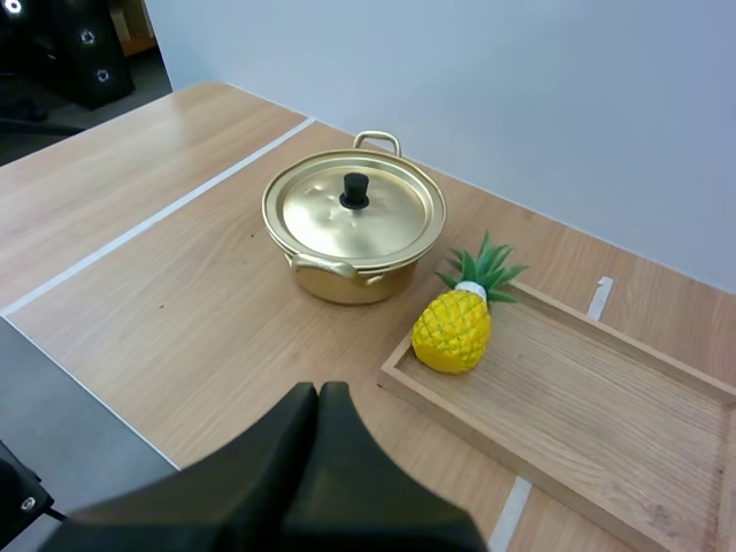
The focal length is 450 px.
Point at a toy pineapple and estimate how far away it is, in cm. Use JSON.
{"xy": [451, 334], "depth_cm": 33.5}
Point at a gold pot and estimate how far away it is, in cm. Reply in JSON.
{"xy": [353, 215], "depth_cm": 39.9}
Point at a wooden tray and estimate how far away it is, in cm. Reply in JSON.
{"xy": [619, 430], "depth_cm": 34.9}
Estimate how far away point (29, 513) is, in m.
0.294
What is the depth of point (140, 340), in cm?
38.8
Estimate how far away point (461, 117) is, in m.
0.524
